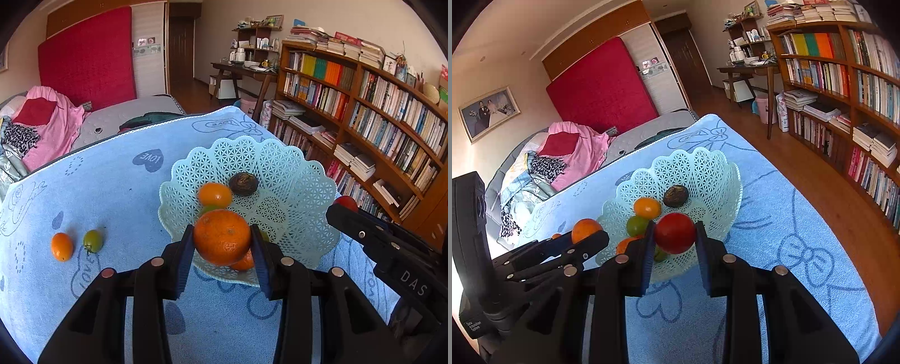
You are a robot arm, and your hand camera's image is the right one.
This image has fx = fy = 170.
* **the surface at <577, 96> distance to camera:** 99.2 in.
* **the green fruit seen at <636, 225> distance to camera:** 9.2 in.
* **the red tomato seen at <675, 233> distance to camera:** 4.2 in.
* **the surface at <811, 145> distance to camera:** 46.7 in.
